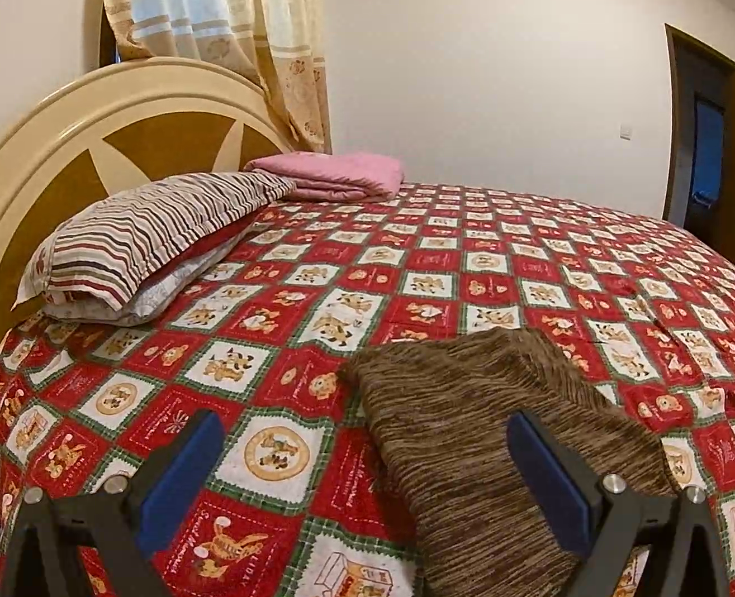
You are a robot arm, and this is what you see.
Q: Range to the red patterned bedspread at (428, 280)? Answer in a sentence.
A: I'd say 53.6 cm.
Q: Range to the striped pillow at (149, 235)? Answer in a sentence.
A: I'd say 39.7 cm.
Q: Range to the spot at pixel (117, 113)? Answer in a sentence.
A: I'd say 59.8 cm.
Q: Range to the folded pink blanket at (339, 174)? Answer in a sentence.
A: I'd say 105.2 cm.
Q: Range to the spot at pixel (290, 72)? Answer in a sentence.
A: I'd say 132.8 cm.
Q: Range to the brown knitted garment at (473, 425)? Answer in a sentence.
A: I'd say 23.3 cm.
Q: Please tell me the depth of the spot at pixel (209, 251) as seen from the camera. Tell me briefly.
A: Depth: 55.2 cm.
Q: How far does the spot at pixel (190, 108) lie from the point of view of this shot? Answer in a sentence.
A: The depth is 84.2 cm.
